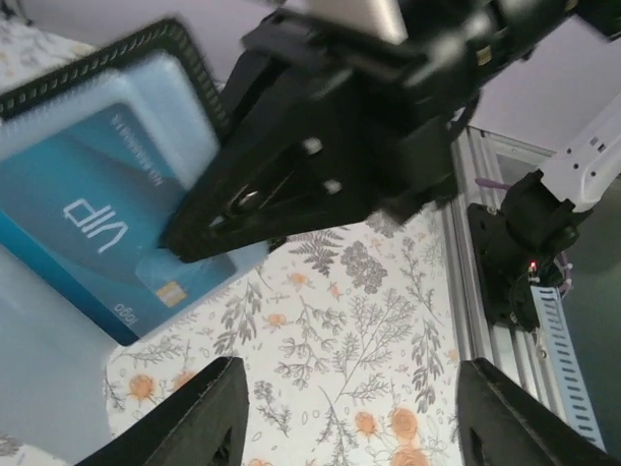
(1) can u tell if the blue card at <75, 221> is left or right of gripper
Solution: left
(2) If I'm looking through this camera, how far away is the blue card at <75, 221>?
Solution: around 14 cm
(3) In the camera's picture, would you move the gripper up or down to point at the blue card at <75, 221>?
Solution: up
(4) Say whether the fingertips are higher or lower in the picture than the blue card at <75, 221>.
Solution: lower
